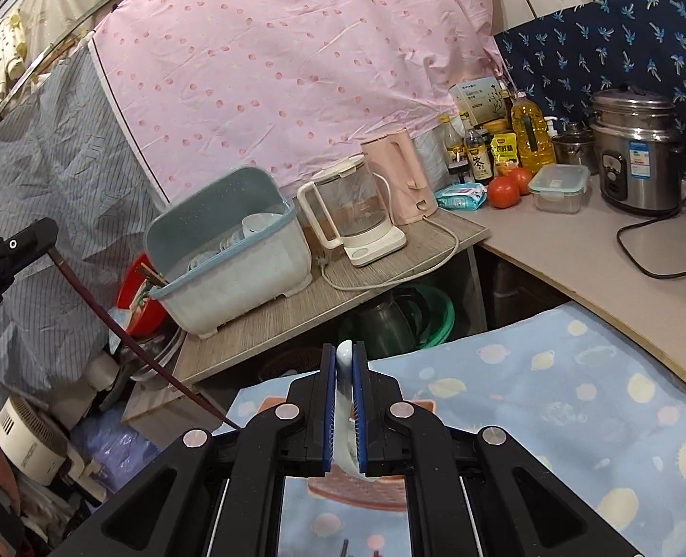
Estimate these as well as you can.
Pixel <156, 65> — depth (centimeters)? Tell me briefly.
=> The camera sees pixel <156, 65> at a depth of 57.0 centimeters.
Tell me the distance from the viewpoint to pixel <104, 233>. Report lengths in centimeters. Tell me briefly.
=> Along the camera's viewing axis, pixel <104, 233> is 73.5 centimeters out.
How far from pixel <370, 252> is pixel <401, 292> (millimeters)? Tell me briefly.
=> The direct distance between pixel <401, 292> and pixel <370, 252> works out to 169 millimeters.
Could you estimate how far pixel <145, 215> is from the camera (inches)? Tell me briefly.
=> In this image, the depth of pixel <145, 215> is roughly 30.1 inches.
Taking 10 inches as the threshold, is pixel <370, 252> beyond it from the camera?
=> Yes.
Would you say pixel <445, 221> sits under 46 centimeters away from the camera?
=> No.
